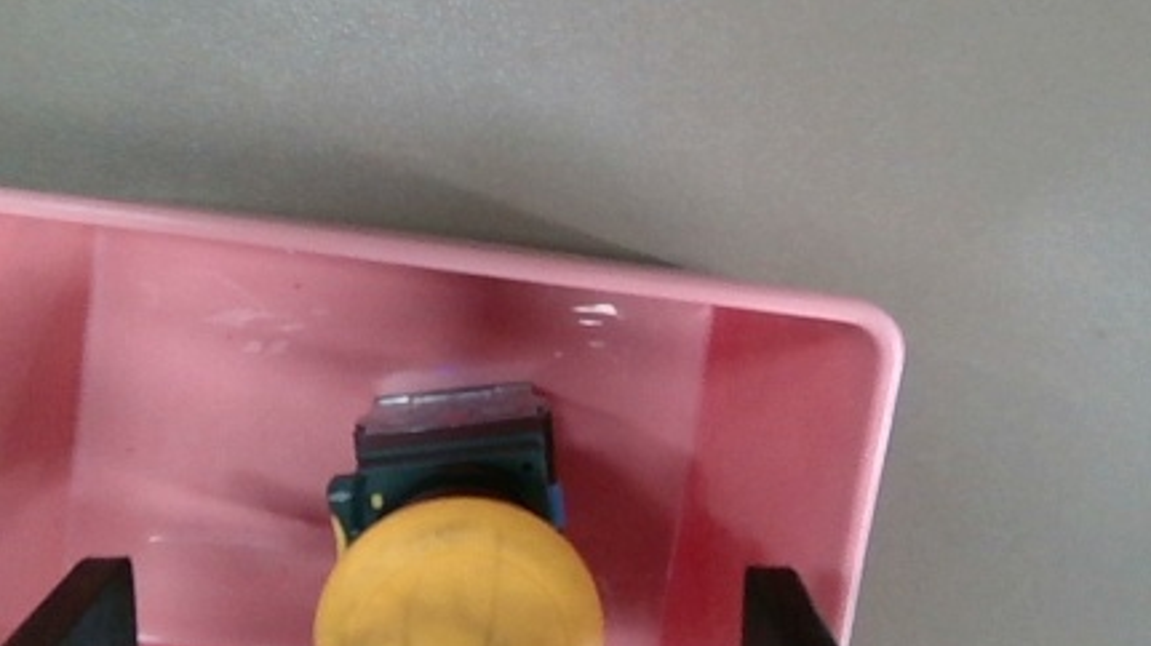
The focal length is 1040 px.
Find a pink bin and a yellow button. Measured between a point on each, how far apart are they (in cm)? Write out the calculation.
Pink bin: pixel (92, 377), depth ~ 20.7 cm
Yellow button: pixel (460, 623), depth ~ 13.5 cm
Difference in the image plane ~ 8.1 cm
Depth difference = 20.7 - 13.5 = 7.2 cm
Straight-line distance = sqrt(difference in the image plane**2 + depth difference**2) = sqrt(8.1**2 + 7.2**2) = 10.8 cm
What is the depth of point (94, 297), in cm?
20.5
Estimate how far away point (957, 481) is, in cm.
22.4
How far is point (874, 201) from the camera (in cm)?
21.7
